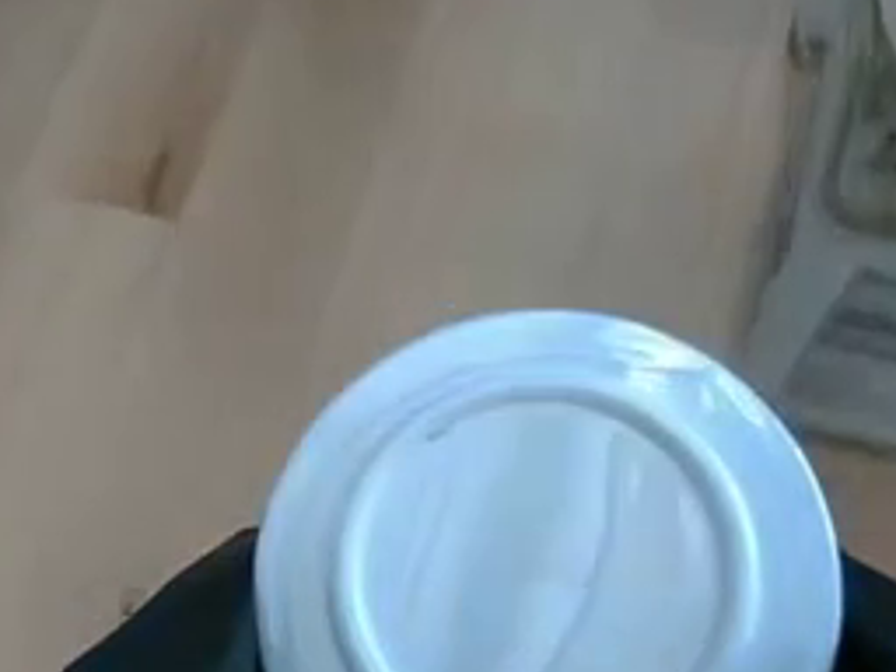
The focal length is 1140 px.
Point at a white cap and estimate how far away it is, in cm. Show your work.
Pixel: (551, 568)
Edges: (257, 596), (838, 596)
Size in the image = 838 - 257 = 581 px
Physical size ≈ 4.3 cm
Distance = focal length · physical size / size in the image = 1140 · 4.3 / 581 = 8.4 cm
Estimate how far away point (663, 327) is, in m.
0.208
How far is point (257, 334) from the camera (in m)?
0.263
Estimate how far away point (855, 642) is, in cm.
8.2
